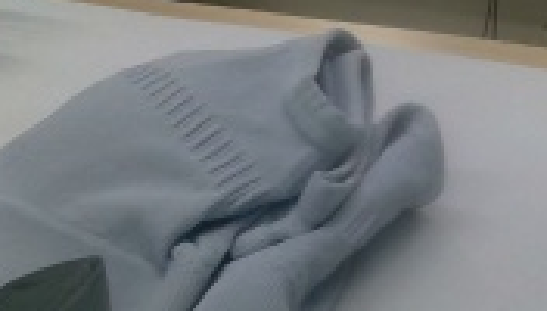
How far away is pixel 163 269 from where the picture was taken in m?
0.22

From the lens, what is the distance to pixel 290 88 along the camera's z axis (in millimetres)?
261

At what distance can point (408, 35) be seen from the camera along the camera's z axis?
54.3 centimetres

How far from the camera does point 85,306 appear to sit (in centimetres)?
8.2

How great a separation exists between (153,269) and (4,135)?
0.20 meters

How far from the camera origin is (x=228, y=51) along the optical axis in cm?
29.6

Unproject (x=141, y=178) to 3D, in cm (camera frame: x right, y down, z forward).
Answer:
(-4.4, 0.9, 24.0)

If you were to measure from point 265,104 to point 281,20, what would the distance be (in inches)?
13.92

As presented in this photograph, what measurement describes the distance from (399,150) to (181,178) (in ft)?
0.27

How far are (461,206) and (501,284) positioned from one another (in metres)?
0.05

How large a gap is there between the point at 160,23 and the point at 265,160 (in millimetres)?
319

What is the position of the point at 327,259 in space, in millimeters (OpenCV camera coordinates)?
(18, 34, 216)

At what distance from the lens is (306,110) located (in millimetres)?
246

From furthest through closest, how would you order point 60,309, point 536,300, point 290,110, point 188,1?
point 188,1
point 290,110
point 536,300
point 60,309

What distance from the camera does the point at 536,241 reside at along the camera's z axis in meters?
0.25

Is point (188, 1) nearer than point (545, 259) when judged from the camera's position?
No

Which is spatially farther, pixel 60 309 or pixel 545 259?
pixel 545 259

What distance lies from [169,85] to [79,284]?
0.638 feet

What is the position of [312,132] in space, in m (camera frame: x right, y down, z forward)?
(0.014, -0.008, 0.242)

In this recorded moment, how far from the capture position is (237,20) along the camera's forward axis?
0.61m

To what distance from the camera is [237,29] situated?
512mm

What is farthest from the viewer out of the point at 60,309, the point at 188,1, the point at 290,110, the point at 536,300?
the point at 188,1
